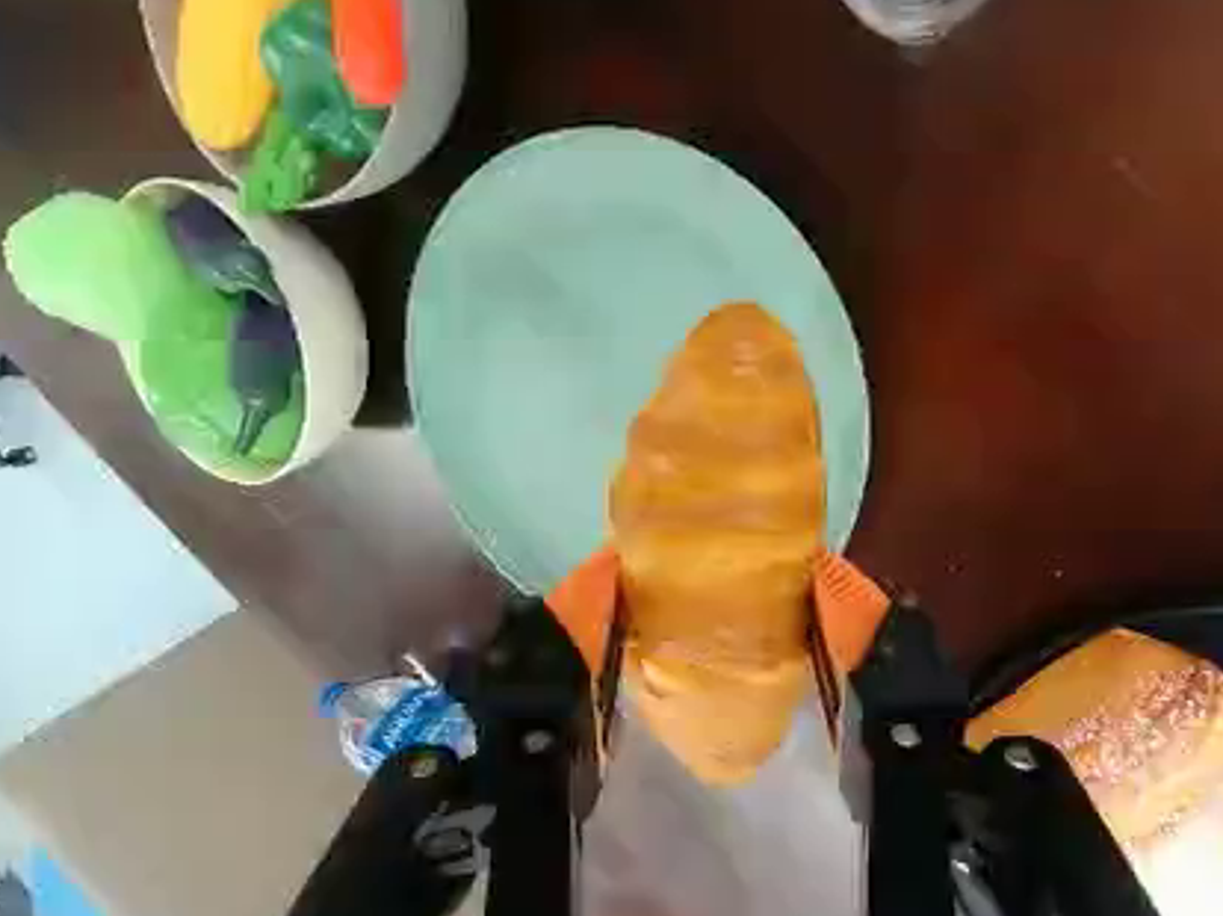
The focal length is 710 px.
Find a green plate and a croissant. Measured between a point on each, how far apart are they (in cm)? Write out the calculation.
Green plate: pixel (571, 264), depth ≈ 33.7 cm
Croissant: pixel (716, 506), depth ≈ 16.3 cm
Gap across the image ≈ 12.4 cm
Depth gap = 33.7 − 16.3 = 17.4 cm
Straight-line distance = √(gap across the image² + depth gap²) = √(12.4² + 17.4²) = 21.4 cm
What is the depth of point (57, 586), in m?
2.529
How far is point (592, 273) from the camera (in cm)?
33.5
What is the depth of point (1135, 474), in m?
0.268
